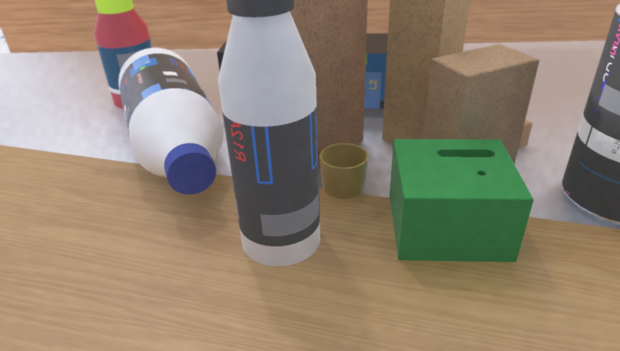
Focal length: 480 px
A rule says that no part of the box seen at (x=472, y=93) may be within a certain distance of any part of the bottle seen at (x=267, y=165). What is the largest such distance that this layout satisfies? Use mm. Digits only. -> 99
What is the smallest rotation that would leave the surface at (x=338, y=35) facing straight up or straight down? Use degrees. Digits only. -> 90
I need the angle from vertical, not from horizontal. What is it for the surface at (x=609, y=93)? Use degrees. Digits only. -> 0
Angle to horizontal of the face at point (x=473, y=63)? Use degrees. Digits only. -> 0
